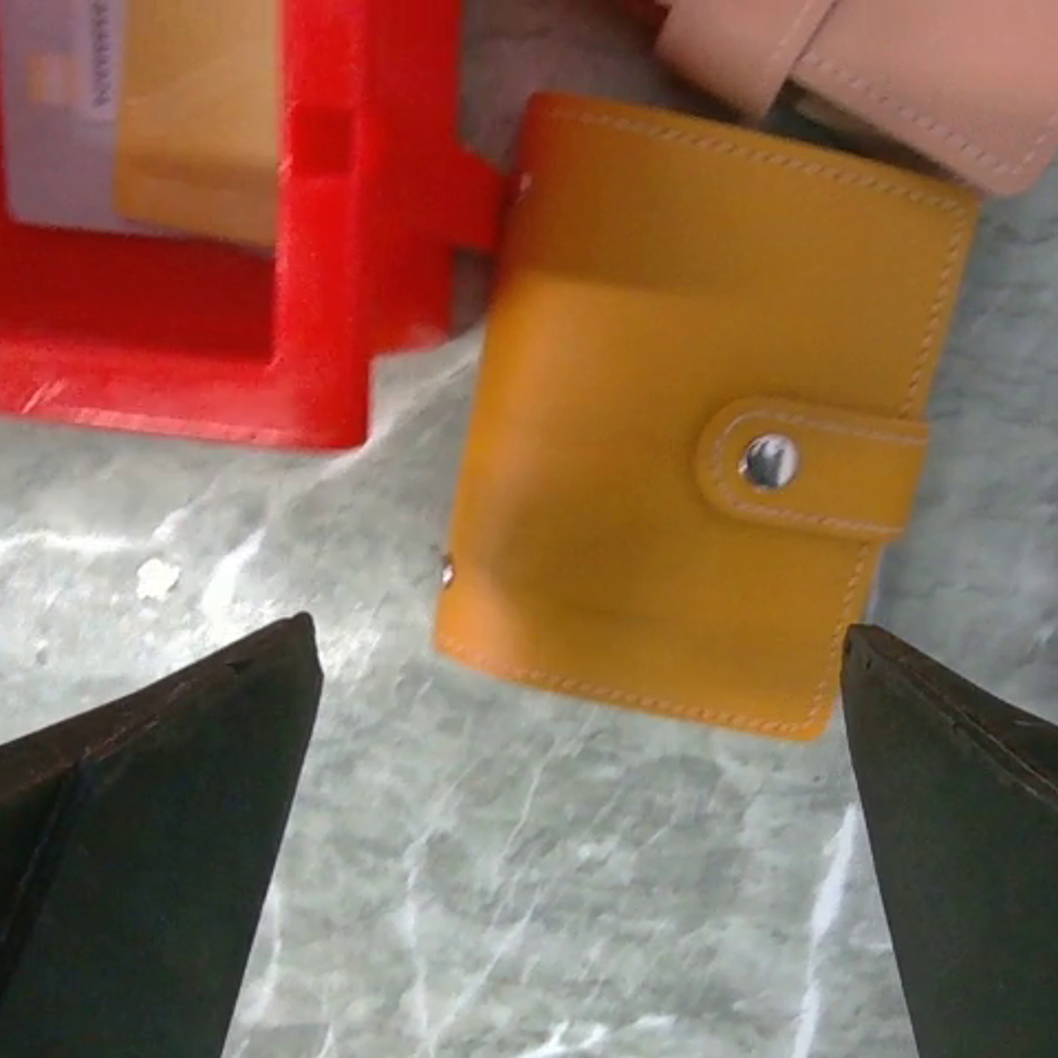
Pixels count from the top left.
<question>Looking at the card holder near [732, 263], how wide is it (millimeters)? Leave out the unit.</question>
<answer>79</answer>
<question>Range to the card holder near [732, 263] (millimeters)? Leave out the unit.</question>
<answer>160</answer>
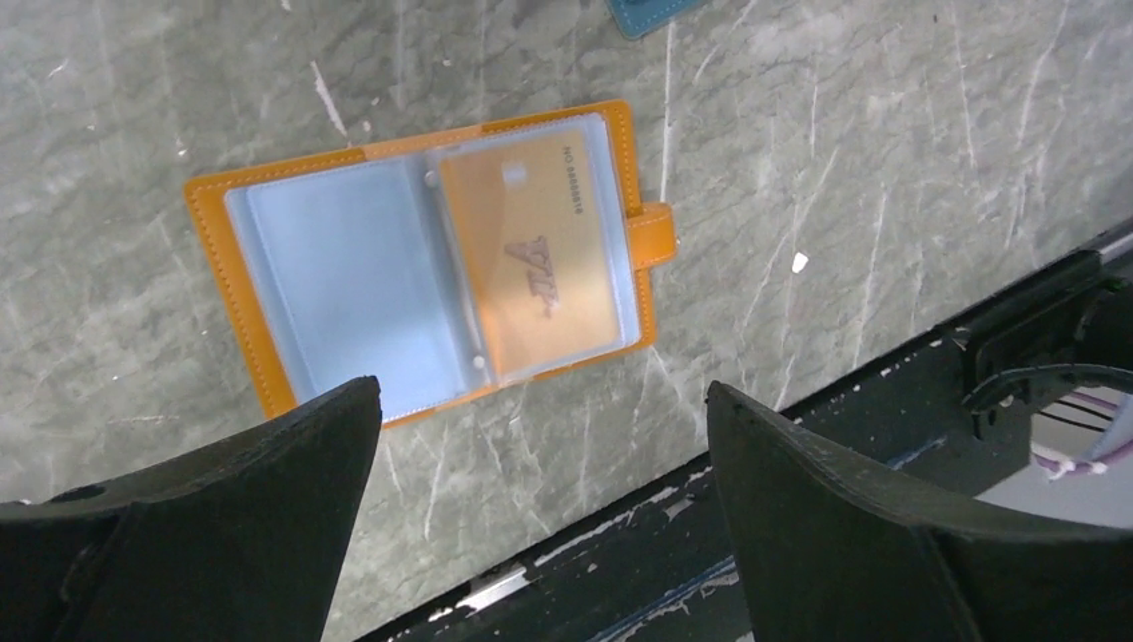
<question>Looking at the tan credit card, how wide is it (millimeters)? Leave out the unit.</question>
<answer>54</answer>
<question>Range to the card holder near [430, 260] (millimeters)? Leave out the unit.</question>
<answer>212</answer>
